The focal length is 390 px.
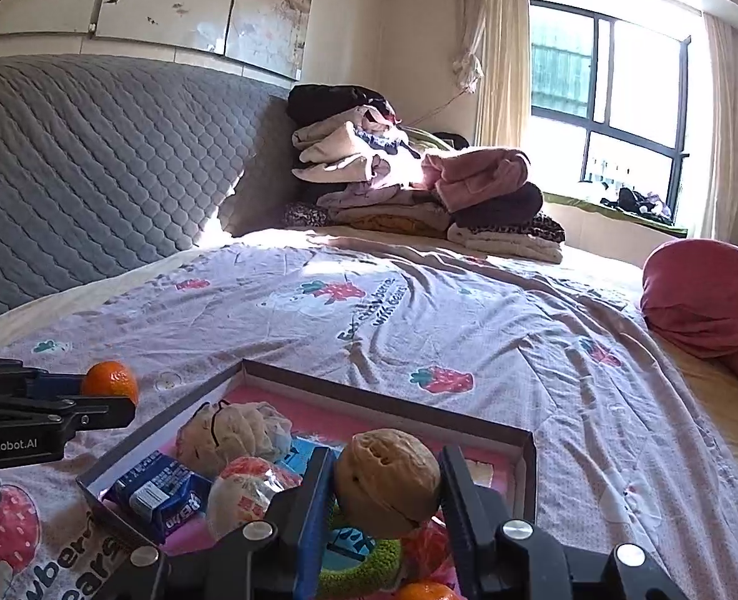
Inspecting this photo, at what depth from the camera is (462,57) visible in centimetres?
229.8

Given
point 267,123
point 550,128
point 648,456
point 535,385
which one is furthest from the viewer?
point 550,128

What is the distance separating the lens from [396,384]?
1.375ft

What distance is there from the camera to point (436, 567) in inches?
6.69

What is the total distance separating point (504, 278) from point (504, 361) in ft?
1.233

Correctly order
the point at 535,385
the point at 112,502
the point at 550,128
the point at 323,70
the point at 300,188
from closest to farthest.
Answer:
the point at 112,502 → the point at 535,385 → the point at 300,188 → the point at 323,70 → the point at 550,128

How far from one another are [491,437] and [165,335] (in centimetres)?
43.7

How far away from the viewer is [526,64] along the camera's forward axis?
2.109 meters

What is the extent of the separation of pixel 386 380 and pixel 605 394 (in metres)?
0.274

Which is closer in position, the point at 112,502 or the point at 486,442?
the point at 112,502

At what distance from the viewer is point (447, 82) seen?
2428 mm

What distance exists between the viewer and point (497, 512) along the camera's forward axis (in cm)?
7.6

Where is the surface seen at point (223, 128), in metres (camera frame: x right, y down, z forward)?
(-0.463, -0.562, 1.086)

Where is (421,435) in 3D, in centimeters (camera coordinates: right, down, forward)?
(4.6, 12.1, 32.6)

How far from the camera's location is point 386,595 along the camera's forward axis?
0.174 metres

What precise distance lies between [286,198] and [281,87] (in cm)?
60.0

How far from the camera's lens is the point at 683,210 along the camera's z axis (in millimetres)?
2360

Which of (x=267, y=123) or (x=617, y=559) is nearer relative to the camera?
(x=617, y=559)

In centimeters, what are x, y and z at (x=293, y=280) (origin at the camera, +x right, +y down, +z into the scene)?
(-13.8, -3.7, 69.5)

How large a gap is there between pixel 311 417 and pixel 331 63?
2.257m

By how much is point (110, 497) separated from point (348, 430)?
215 millimetres

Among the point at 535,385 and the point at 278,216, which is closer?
the point at 535,385

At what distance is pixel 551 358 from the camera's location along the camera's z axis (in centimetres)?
48.7
